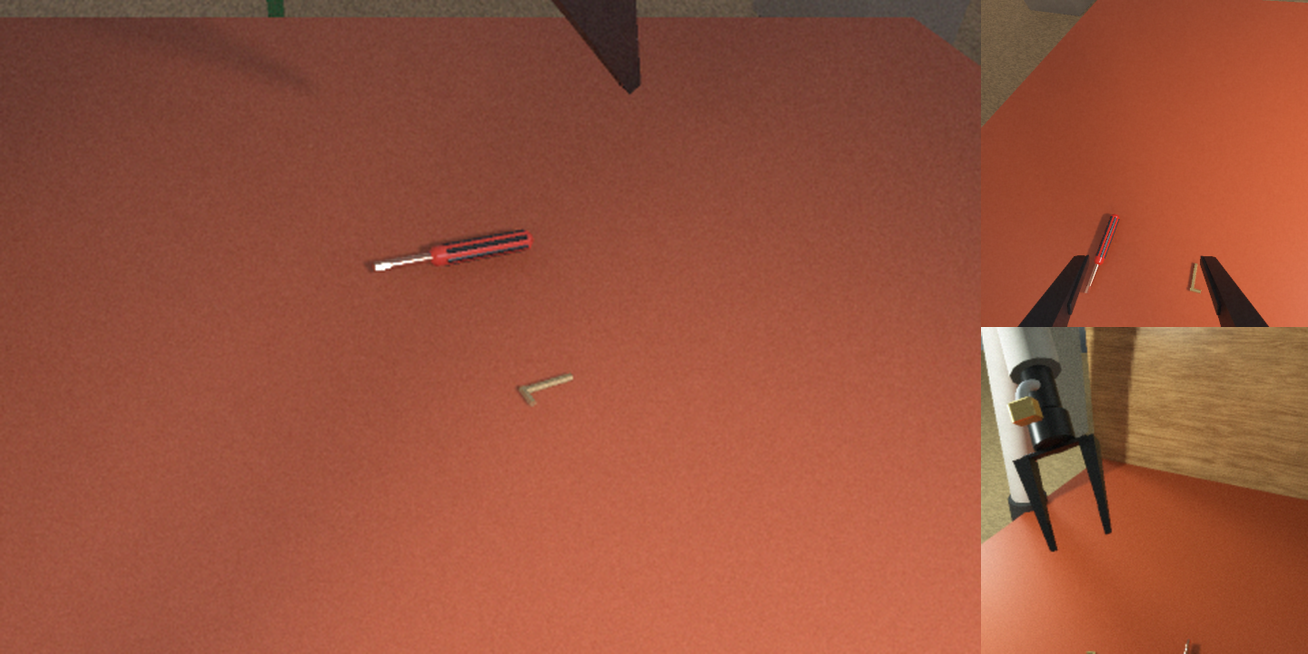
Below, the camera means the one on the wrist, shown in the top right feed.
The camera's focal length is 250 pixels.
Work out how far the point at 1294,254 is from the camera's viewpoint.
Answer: Approximately 0.303 m
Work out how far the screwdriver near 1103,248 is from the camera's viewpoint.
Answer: Approximately 0.363 m
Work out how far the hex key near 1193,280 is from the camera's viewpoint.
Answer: Approximately 0.318 m
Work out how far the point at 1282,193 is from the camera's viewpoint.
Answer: Approximately 0.340 m
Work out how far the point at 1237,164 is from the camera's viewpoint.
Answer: Approximately 0.378 m
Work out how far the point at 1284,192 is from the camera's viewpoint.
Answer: Approximately 0.340 m
